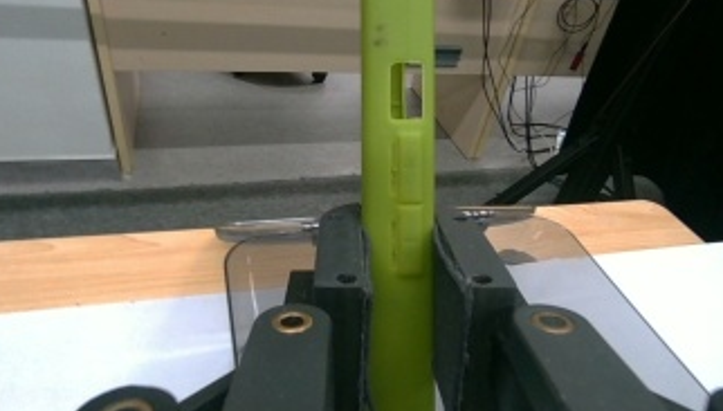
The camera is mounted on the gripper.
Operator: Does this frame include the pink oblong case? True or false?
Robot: false
